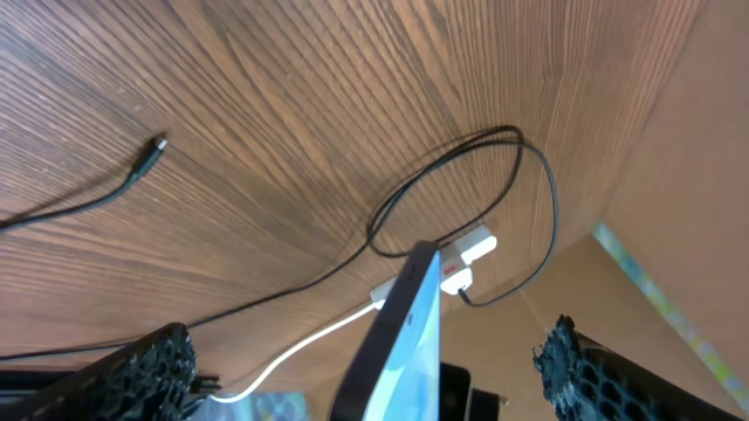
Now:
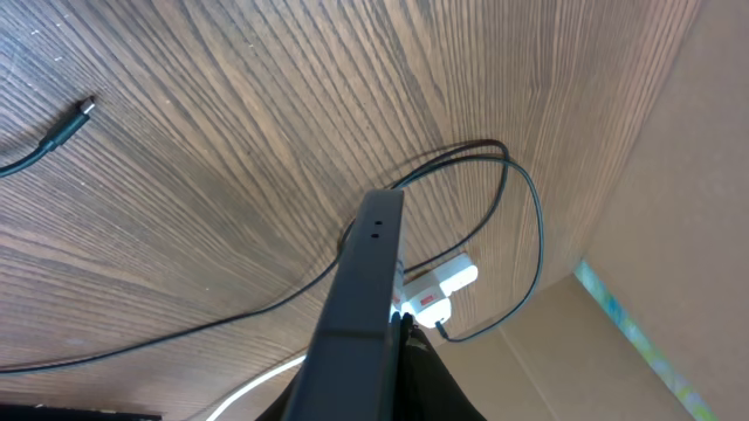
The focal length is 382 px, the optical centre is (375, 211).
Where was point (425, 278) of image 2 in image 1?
[447, 250]
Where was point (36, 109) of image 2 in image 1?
[121, 148]
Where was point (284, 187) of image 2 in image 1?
[320, 186]
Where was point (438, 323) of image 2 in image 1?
[460, 290]
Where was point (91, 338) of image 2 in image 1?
[163, 319]
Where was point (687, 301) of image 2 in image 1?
[700, 260]
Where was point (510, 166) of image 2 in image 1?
[525, 147]
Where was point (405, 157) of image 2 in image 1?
[426, 149]
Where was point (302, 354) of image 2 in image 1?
[337, 321]
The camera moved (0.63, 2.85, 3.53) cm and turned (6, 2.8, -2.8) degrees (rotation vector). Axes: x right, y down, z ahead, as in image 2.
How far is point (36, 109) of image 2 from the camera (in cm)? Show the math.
Match in image 1: (121, 148)
Lens distortion: small
Without the rotation = (121, 148) rotated by (-6, -2.8, 2.8) degrees = (99, 174)
Shift in y = 174 - 109 = 65 px
Pixels from centre = 174 - 211 = -37 px
Depth = (focal length × move down - pixels from centre × move ahead) / shift = (382 × 2.85 - (-37) × 3.53) / 65 = (1088.7 - (-130.61)) / 65 = 1219.31 / 65 = 18.8 cm
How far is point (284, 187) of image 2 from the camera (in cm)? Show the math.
Match in image 1: (320, 186)
Lens distortion: small
Without the rotation = (320, 186) rotated by (-6, -2.8, 2.8) degrees = (301, 223)
Shift in y = 223 - 187 = 36 px
Pixels from centre = 223 - 211 = 12 px
Depth = (focal length × move down - pixels from centre × move ahead) / shift = (382 × 2.85 - 12 × 3.53) / 36 = (1088.7 - 42.36) / 36 = 1046.34 / 36 = 29.1 cm
